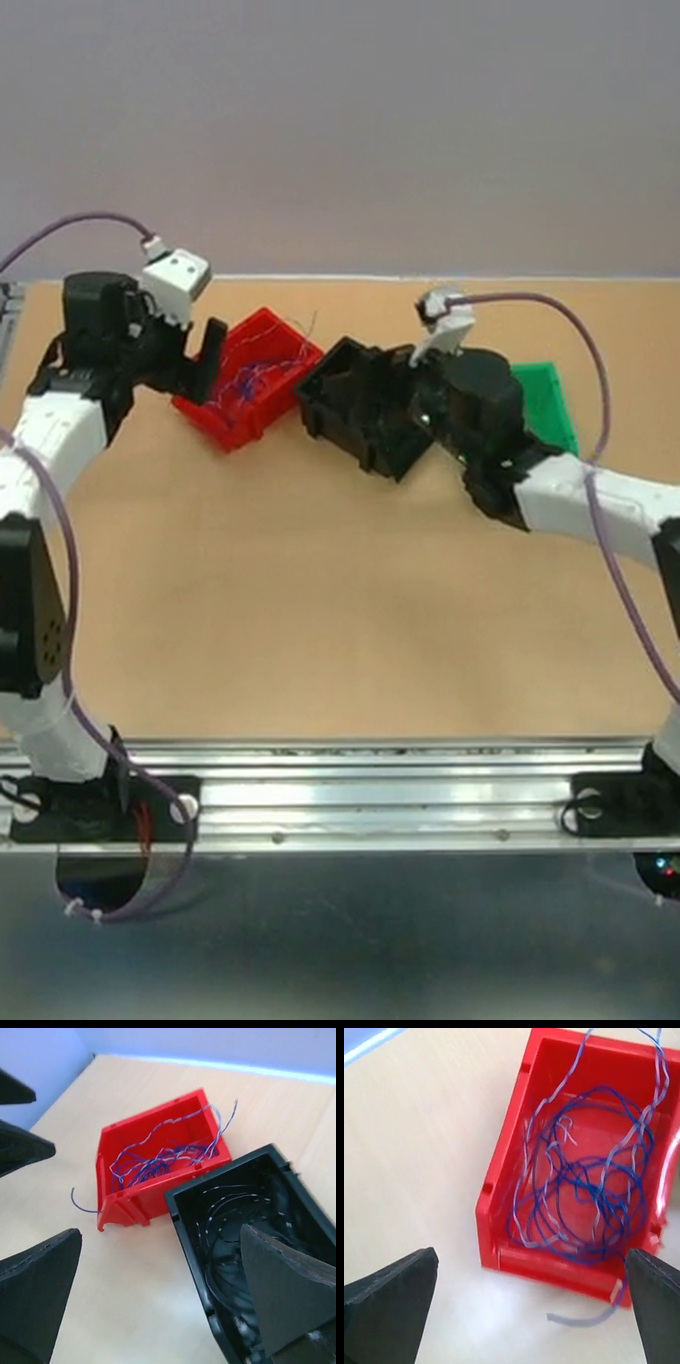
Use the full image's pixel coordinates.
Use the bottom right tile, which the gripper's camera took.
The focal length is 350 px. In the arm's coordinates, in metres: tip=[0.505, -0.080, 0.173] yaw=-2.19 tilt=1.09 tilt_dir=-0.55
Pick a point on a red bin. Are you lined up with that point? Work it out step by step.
Red bin: pixel (499, 1190)
Where the gripper would land, going straight down: (556, 1268)
Error right in the image: about -0.037 m
Error up in the image: about 0.054 m
Image right, in the arm's axes = (cos(yaw), sin(yaw)) = (cos(-2.19), sin(-2.19)) = (-0.580, -0.814)
Image up, in the arm's axes = (-sin(yaw), cos(yaw)) = (0.814, -0.580)
Move = error right * image right + error up * image up = -0.037 * (-0.580, -0.814) + 0.054 * (0.814, -0.580) = (0.065, -0.001) m
Goal = tip + move = (0.505, -0.080) + (0.065, -0.001) = (0.570, -0.081) m
Length of the move = sqrt(0.065^2 + (-0.001)^2) = 0.065 m
Lined up (within 0.02 m)? 0.065 >= 0.02, so no
